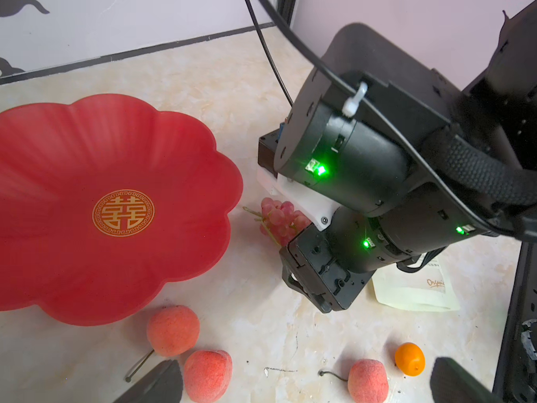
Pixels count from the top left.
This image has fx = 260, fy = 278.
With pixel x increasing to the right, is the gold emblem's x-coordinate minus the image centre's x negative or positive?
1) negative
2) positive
1
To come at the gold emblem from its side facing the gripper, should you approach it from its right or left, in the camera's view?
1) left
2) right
2
